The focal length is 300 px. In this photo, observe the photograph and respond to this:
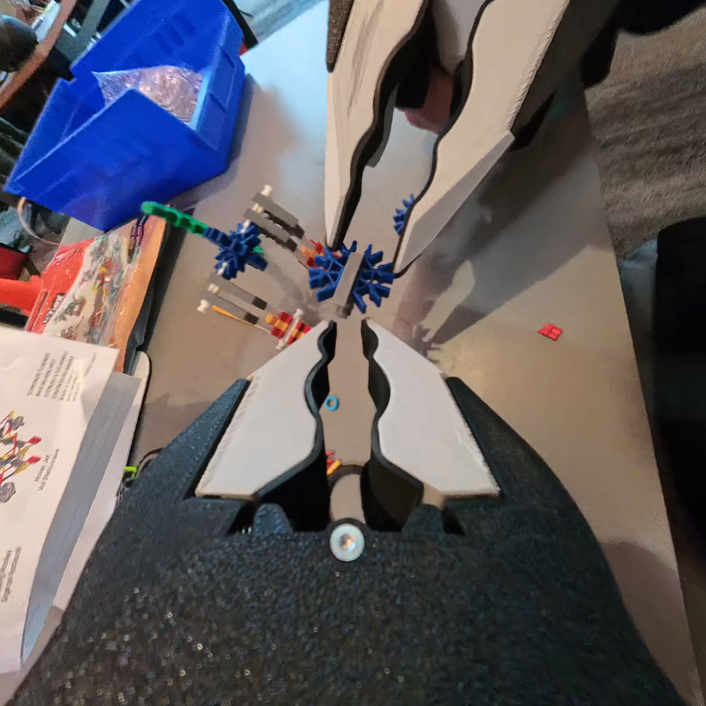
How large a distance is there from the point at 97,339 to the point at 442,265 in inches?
15.71

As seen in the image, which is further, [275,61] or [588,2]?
[275,61]

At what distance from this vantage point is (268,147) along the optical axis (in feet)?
1.08

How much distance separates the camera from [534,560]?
52 mm

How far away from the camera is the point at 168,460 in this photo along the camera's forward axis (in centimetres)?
6.9

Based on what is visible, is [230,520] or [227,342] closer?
[230,520]

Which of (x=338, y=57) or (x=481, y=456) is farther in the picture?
(x=338, y=57)

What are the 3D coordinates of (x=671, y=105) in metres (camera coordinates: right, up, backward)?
(0.896, 0.695, -0.832)

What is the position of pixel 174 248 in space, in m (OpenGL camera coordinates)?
(-0.212, 0.124, -0.351)

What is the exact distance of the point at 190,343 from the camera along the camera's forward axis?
287mm

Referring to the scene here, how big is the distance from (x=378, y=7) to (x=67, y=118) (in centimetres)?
59.0

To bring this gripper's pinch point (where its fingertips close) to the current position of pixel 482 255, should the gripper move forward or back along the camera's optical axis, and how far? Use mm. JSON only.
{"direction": "forward", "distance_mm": 33}

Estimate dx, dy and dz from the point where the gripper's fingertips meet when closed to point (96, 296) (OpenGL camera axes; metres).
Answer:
(-0.336, 0.058, -0.235)

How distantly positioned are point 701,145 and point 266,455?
1.30m

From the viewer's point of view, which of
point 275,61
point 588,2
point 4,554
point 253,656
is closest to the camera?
point 253,656

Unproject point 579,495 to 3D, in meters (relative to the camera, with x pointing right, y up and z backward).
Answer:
(0.102, -0.064, -0.133)

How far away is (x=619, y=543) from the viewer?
0.404 ft

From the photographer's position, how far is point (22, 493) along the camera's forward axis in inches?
6.07

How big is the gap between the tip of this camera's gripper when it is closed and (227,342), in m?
0.16

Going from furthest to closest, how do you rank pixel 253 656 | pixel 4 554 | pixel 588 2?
1. pixel 4 554
2. pixel 588 2
3. pixel 253 656

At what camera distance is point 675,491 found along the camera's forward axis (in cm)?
20.2

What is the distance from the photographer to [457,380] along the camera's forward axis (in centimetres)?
9.4

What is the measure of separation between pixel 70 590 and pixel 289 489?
0.34 metres

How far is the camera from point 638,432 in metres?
0.13

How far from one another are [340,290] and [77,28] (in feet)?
8.53

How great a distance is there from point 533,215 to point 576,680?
0.670 ft

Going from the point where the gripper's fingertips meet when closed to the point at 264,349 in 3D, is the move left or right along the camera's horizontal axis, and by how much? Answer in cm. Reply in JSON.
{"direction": "left", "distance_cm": 7.3}
